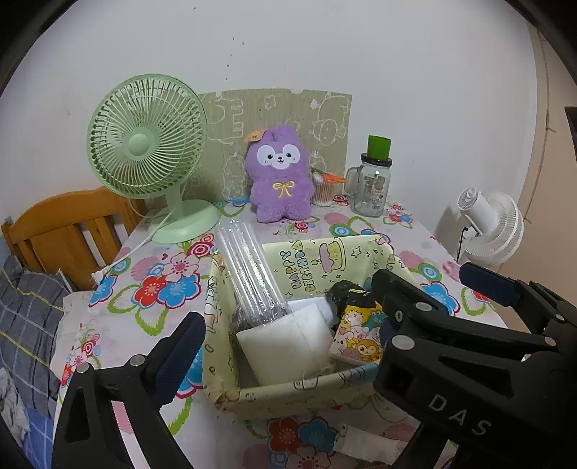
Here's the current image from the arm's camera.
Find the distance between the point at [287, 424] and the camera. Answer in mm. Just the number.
167
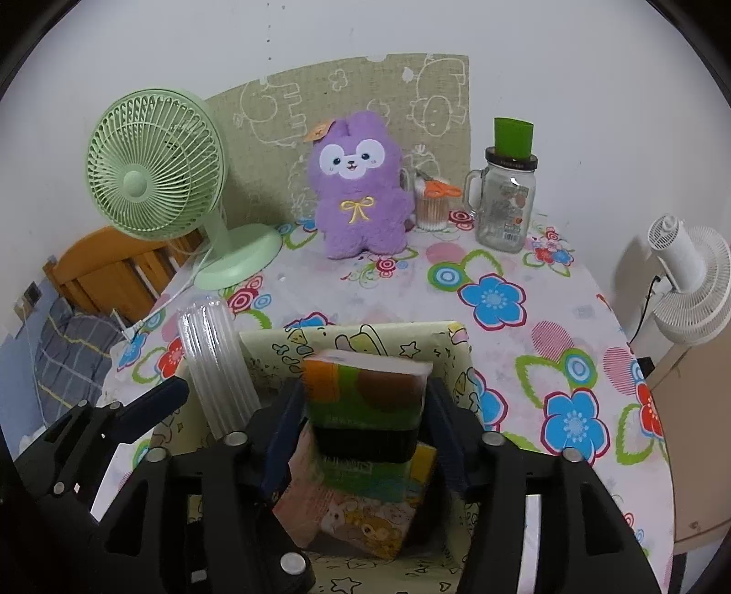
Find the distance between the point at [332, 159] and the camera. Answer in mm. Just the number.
343
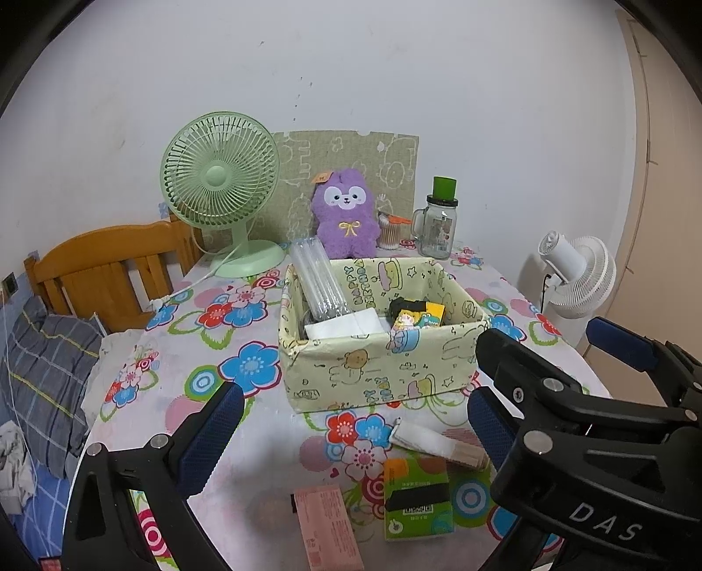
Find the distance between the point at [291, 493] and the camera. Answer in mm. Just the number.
186
